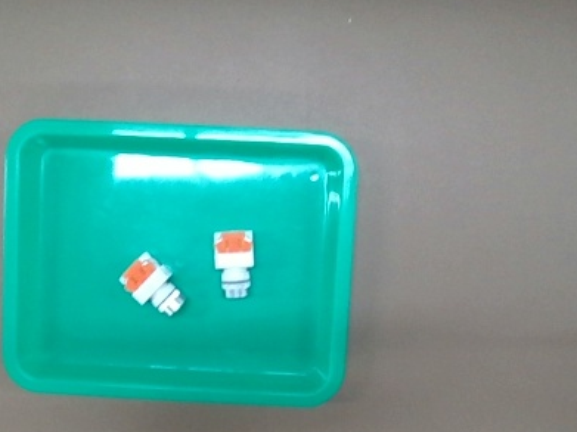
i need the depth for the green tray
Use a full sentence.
The camera sees the green tray at a depth of 22.8 inches.
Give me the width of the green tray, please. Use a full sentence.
For the green tray, the width is 13.1 inches.
